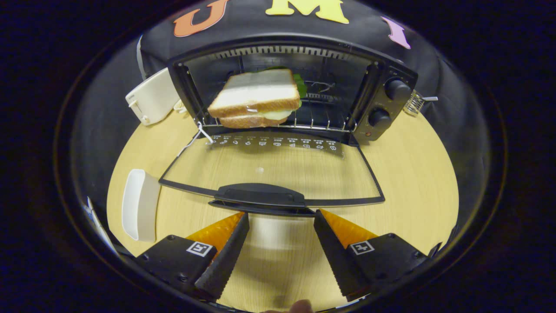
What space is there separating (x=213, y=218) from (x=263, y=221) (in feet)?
0.24

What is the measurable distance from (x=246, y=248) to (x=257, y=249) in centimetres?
1.6

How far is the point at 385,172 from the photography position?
205 millimetres

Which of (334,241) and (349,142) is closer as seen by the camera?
(334,241)

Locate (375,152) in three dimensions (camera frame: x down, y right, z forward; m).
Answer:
(-0.022, 0.180, 0.229)

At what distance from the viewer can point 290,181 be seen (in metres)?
0.19

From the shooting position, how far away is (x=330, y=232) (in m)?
0.10

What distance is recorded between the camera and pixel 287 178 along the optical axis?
0.648 feet

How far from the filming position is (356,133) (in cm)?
19.5

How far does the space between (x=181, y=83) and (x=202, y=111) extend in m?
0.07

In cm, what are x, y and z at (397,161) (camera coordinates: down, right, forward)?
(-0.1, 23.0, 21.5)

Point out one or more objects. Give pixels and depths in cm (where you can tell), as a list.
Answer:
- small wire rack (416, 102)
- white toaster (150, 98)
- black toaster oven (382, 100): 12.7 cm
- white oblong dish (139, 204)

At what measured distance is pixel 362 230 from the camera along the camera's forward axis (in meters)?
0.09

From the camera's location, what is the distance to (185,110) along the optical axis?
326 millimetres

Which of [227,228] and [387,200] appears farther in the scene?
[387,200]

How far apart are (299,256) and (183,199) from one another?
202mm

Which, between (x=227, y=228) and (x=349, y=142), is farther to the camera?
(x=349, y=142)

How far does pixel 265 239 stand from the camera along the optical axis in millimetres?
158
